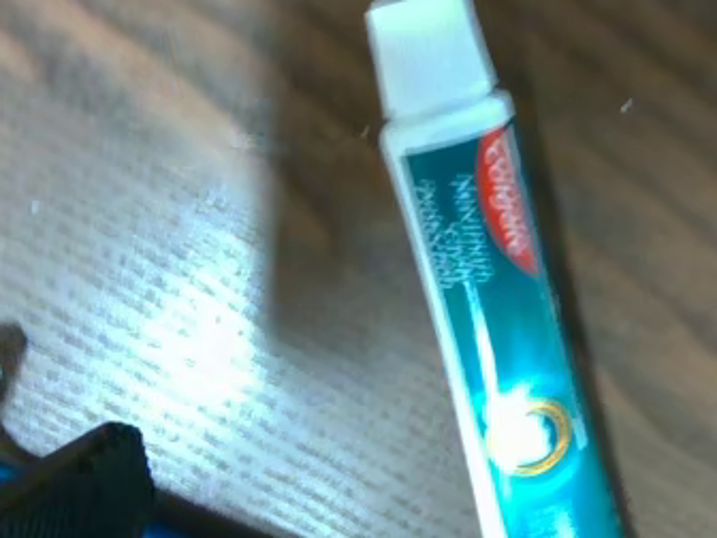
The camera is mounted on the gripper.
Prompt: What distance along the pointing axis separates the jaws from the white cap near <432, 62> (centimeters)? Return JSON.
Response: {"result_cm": 3.6}

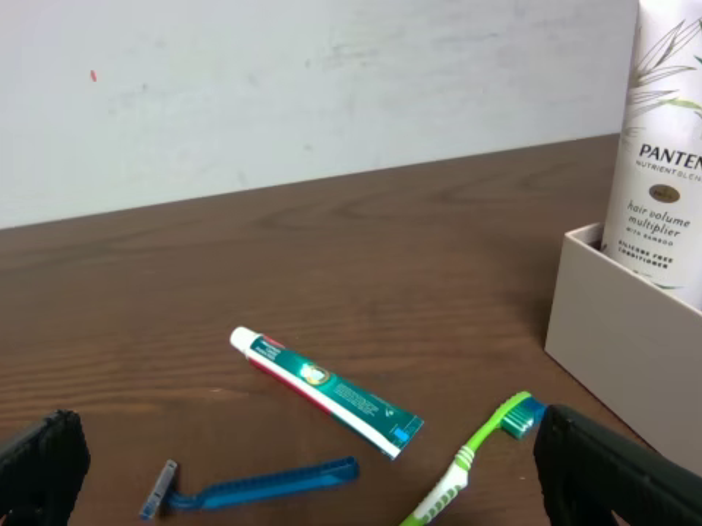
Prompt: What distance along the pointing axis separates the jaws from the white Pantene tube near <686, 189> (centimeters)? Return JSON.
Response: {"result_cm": 13.5}

